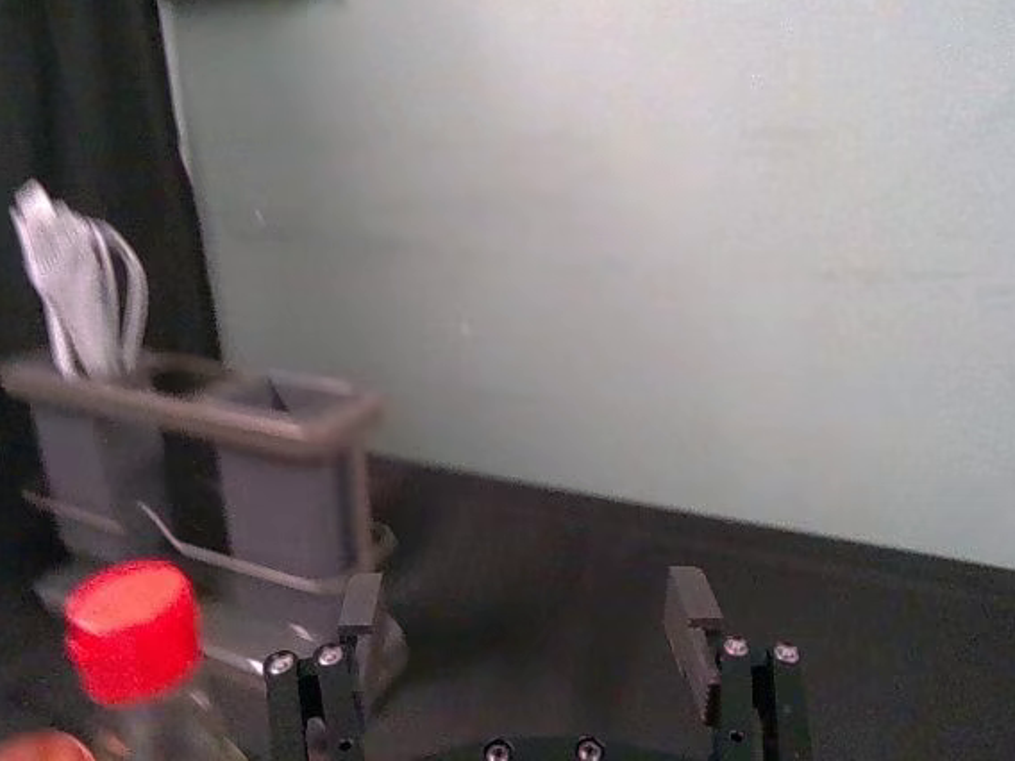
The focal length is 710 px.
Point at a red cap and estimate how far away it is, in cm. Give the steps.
Location: (131, 617)
Endpoints: (128, 561), (135, 701)
Span in the image = √((135 - 128)² + (701 - 561)²) = 140 px
Actual span ≈ 3.5 cm
Depth = focal length × actual span / span in the image = 710 × 3.5 / 140 = 17.8 cm
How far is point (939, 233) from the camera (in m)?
0.677
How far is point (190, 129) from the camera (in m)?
1.002
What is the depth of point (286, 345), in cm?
103.6
